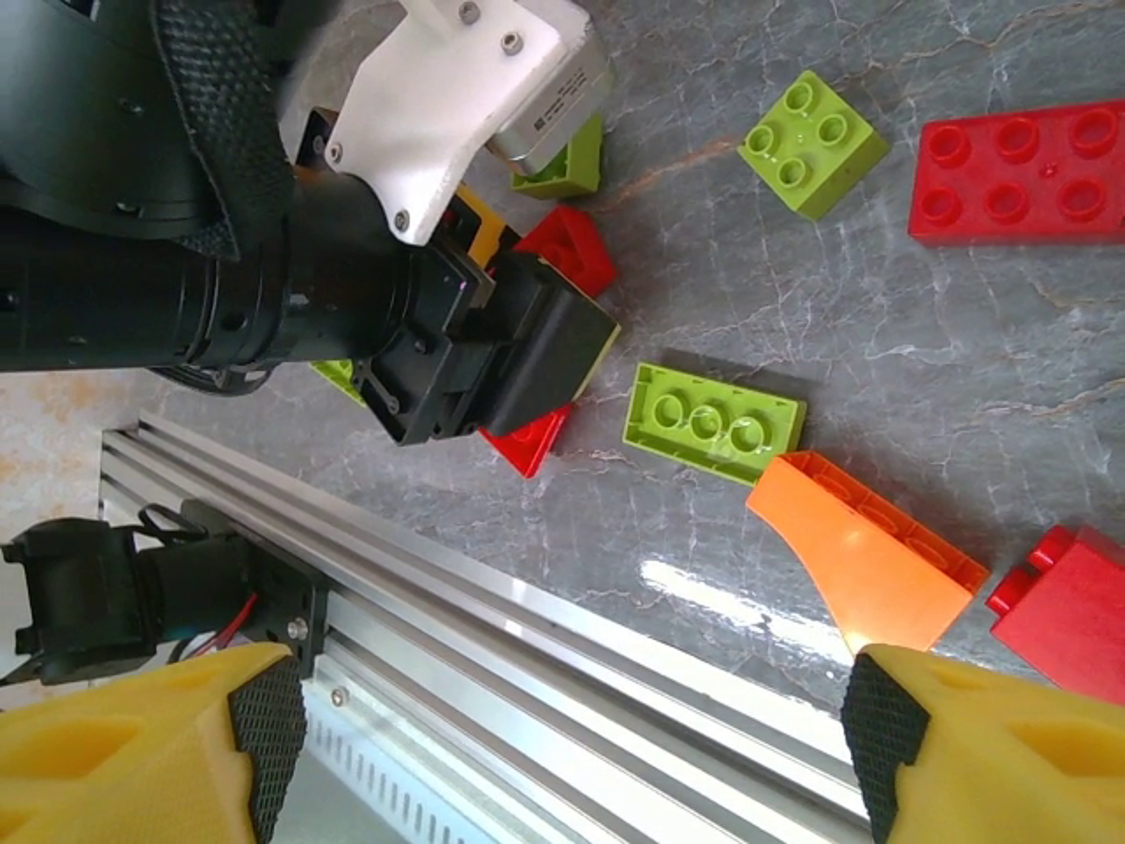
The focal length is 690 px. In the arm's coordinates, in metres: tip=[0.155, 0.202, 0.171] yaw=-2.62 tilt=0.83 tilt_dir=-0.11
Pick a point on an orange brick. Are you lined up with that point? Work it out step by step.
Orange brick: pixel (862, 554)
Going straight down, the gripper lands at: (874, 544)
Gap right in the image ≈ -0.003 m
Gap up in the image ≈ -0.003 m
Image right, in the arm's axes = (cos(yaw), sin(yaw)) = (cos(-2.62), sin(-2.62)) = (-0.867, -0.498)
Image up, in the arm's axes = (-sin(yaw), cos(yaw)) = (0.498, -0.867)
Move = gap right × image right + gap up × image up = -0.003 × (-0.867, -0.498) + (-0.003) × (0.498, -0.867) = (0.001, 0.004) m
Goal = tip + move = (0.155, 0.202) + (0.001, 0.004) = (0.156, 0.206) m
Distance to move = √(0.001² + 0.004²) = 0.004 m
Lined up (within 0.02 m)? 0.004 < 0.02, so yes
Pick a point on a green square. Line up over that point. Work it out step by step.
Green square: pixel (814, 139)
Going straight down, the gripper lands at: (874, 544)
Gap right in the image ≈ -0.021 m
Gap up in the image ≈ 0.120 m
Image right, in the arm's axes = (cos(yaw), sin(yaw)) = (cos(-2.62), sin(-2.62)) = (-0.867, -0.498)
Image up, in the arm's axes = (-sin(yaw), cos(yaw)) = (0.498, -0.867)
Move = gap right × image right + gap up × image up = -0.021 × (-0.867, -0.498) + 0.120 × (0.498, -0.867) = (0.078, -0.094) m
Goal = tip + move = (0.155, 0.202) + (0.078, -0.094) = (0.233, 0.108) m
Distance to move = √(0.078² + (-0.094)²) = 0.122 m
Already lined up (within 0.02 m)? 0.122 ≥ 0.02, so no
